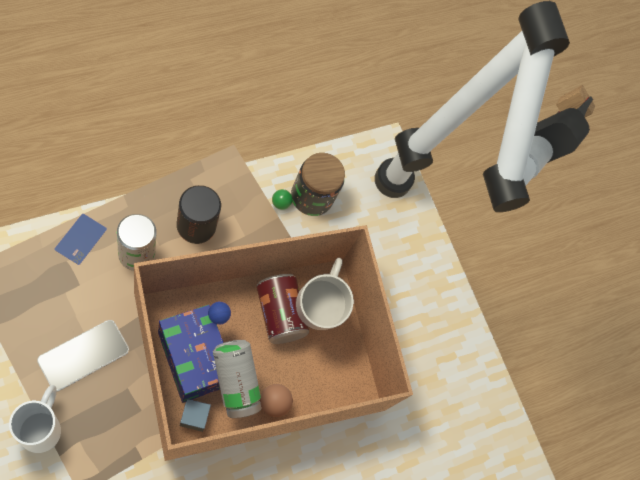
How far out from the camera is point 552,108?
118.25 inches

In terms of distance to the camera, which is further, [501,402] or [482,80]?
[501,402]

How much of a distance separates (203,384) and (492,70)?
0.686m

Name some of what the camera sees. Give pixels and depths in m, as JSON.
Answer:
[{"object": "mug", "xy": [325, 300], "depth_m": 1.488}, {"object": "can", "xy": [198, 214], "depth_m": 1.469}]

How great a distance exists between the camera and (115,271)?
4.977 feet

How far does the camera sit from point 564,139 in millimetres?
1378

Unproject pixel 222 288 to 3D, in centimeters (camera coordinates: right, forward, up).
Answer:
(-17.9, 154.3, -8.9)

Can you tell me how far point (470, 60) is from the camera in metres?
3.003

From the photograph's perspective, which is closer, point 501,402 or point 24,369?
point 24,369

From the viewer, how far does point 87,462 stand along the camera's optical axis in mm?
1397

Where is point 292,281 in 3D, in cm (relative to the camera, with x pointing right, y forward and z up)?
(-4.9, 150.4, -7.4)

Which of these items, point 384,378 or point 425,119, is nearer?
point 384,378

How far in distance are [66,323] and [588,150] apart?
209.9cm

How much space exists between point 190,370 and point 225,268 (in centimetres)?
19.4

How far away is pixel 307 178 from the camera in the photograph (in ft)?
5.008

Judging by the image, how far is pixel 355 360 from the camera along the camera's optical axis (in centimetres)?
154.7

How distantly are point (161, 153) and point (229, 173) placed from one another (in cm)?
107.3

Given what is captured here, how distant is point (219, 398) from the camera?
147.4 cm
